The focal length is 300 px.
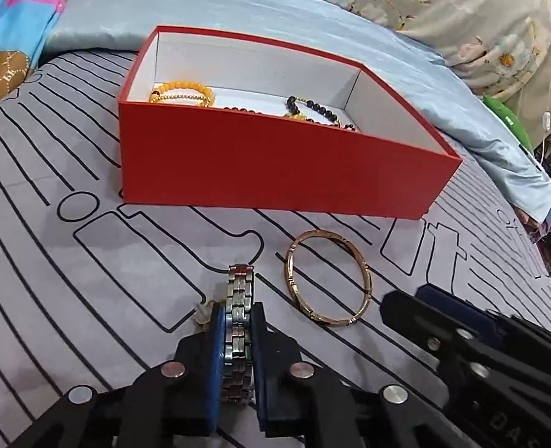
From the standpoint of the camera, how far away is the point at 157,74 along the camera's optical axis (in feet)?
0.873

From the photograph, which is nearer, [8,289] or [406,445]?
[406,445]

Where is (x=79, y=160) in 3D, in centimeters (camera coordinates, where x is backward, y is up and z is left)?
(-17.2, 4.5, 13.2)

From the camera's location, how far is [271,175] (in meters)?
0.170

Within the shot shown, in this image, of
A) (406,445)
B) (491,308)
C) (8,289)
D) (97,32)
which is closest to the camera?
(406,445)

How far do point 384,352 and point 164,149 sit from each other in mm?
159

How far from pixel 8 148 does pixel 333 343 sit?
0.259 m

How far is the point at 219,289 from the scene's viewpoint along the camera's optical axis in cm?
14.7

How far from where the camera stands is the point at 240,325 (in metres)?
0.114

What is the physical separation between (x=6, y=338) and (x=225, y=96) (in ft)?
0.901

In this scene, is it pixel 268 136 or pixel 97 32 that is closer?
pixel 268 136

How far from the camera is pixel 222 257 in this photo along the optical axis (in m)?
0.159

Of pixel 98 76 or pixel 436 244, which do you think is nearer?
pixel 436 244

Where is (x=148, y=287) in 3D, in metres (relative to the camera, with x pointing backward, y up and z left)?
(-0.134, -0.031, 0.061)

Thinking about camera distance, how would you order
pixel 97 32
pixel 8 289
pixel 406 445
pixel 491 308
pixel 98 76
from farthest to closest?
pixel 97 32 → pixel 98 76 → pixel 491 308 → pixel 8 289 → pixel 406 445

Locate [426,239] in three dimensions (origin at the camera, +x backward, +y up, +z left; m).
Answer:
(-0.228, -0.011, -0.126)

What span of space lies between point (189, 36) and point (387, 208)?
0.238 m

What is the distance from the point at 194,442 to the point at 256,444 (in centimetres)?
2.6

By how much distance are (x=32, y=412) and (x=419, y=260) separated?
9.85 inches

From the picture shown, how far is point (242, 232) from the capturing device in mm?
175

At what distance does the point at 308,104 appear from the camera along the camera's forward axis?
321 millimetres

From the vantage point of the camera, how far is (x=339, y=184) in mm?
187

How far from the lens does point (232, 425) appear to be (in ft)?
0.349
